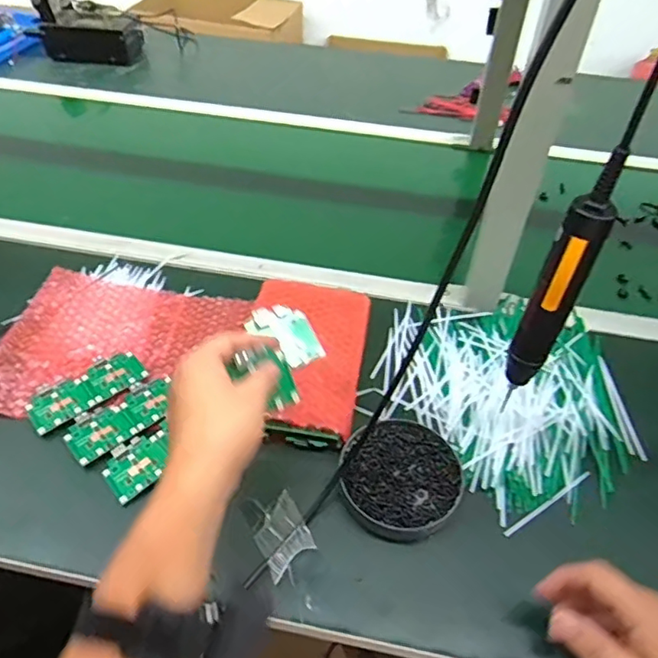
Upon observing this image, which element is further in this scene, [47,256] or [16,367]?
[47,256]

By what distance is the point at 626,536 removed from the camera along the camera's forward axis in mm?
517

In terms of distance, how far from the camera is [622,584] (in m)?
0.401

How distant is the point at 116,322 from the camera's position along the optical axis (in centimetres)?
65.8

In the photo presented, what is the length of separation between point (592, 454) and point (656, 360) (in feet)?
0.645

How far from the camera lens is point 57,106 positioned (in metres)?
1.340

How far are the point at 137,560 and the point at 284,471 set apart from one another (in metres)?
0.223

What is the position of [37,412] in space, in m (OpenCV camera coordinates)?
(-0.297, 0.085, 0.570)

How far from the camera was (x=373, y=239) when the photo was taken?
97.8 centimetres

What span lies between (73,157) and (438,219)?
2.162 feet

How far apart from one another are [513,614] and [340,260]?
2.256ft

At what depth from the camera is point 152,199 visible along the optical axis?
1038 millimetres

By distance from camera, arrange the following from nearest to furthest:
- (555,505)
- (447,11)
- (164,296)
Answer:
(555,505)
(164,296)
(447,11)

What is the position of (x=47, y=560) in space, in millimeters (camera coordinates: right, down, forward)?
(-241, 197, 478)

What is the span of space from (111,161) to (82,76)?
351 millimetres

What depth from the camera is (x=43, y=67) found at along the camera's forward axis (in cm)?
123.0

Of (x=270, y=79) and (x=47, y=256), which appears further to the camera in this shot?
(x=270, y=79)

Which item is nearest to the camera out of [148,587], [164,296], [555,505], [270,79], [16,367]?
[148,587]

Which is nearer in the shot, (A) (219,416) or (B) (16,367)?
(A) (219,416)

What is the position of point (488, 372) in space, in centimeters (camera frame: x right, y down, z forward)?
(17.7, 4.9, 61.9)

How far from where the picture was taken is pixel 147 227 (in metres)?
1.063

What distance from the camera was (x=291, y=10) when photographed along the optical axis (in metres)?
2.336

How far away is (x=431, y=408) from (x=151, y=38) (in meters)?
1.175
